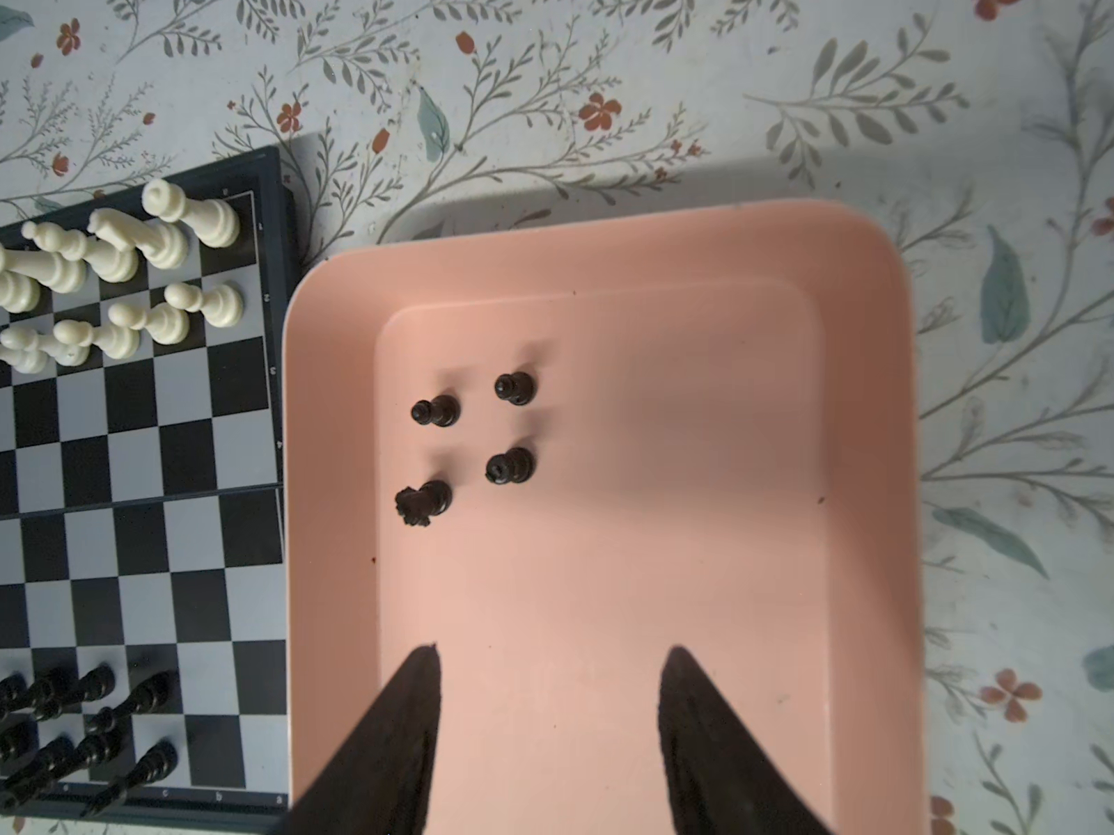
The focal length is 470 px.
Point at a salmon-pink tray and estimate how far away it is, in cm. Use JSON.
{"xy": [629, 578], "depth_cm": 16.9}
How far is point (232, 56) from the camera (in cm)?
21.4
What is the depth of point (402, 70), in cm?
19.5
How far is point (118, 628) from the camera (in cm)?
19.7
